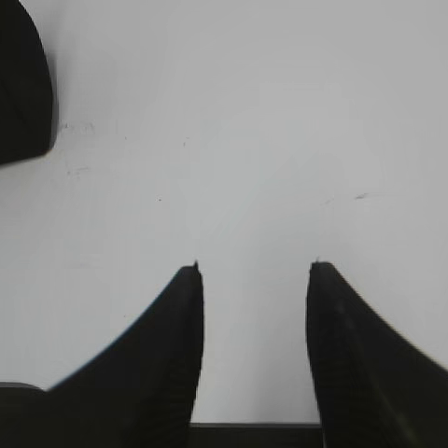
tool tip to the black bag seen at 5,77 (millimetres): 338
